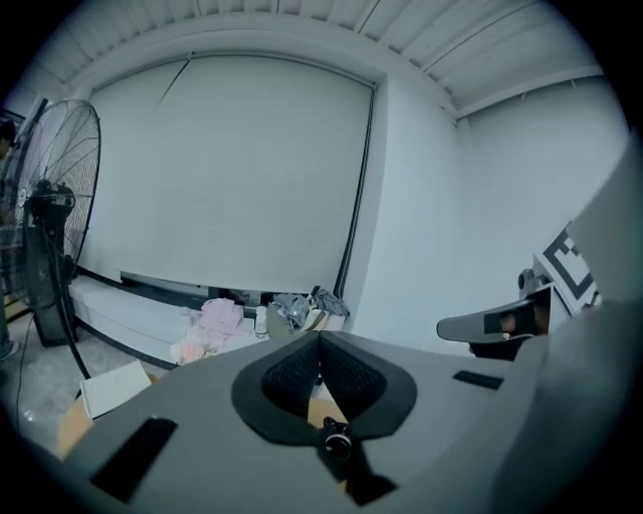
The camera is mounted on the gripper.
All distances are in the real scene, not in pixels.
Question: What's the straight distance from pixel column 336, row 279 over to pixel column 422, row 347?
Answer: 102.9 centimetres

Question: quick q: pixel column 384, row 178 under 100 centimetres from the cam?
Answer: yep

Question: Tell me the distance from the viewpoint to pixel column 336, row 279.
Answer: 104.7 centimetres

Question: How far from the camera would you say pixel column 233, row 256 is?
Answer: 81.0 centimetres

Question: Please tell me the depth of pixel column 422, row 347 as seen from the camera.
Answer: 107.9 centimetres

